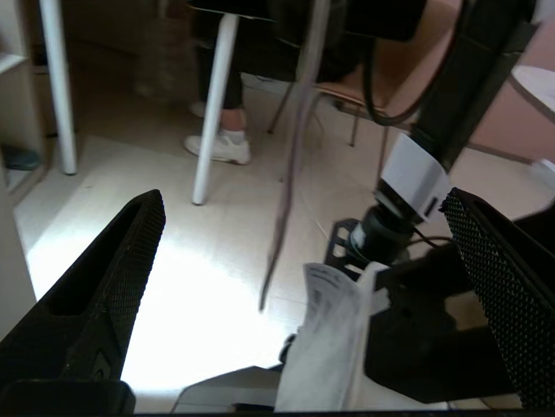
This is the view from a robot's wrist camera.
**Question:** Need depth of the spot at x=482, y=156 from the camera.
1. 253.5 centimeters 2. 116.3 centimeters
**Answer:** 1

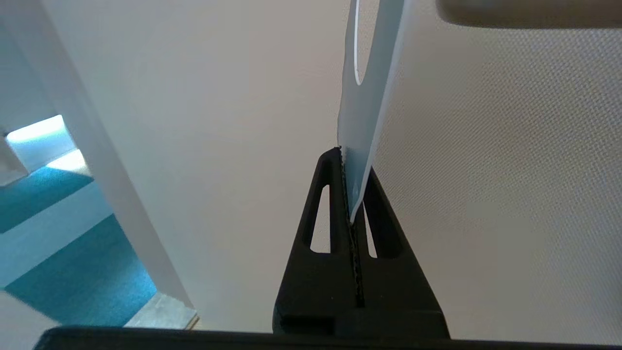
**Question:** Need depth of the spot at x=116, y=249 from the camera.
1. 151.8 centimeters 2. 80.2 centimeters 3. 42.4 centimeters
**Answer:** 1

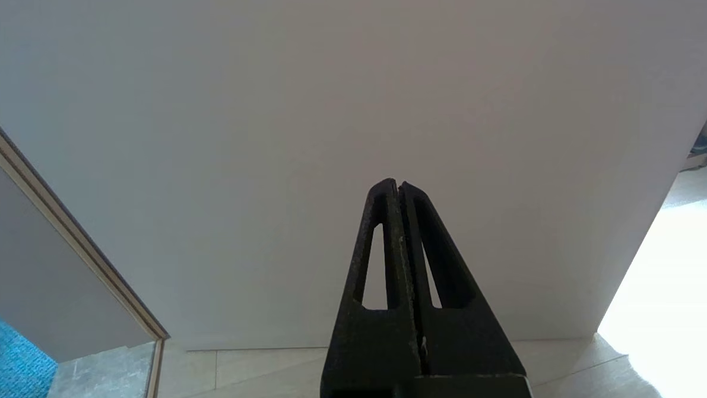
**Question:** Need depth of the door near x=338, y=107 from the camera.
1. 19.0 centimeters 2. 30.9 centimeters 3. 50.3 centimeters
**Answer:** 3

